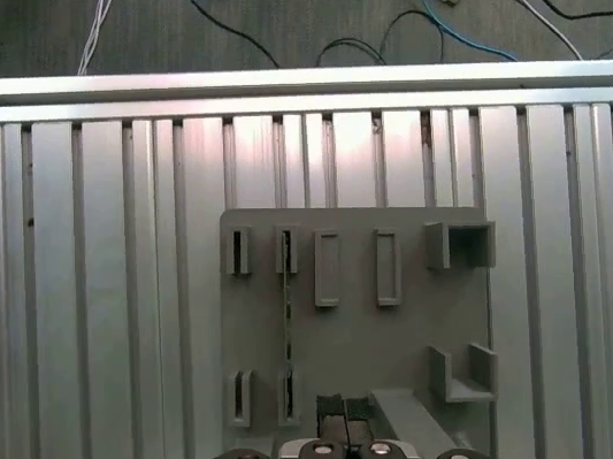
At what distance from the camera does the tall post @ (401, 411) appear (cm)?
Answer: Its depth is about 30.1 centimeters.
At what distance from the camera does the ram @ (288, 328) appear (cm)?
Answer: Its depth is about 34.8 centimeters.
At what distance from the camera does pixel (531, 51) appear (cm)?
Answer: Its depth is about 123.6 centimeters.
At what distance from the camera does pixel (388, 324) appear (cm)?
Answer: Its depth is about 35.0 centimeters.
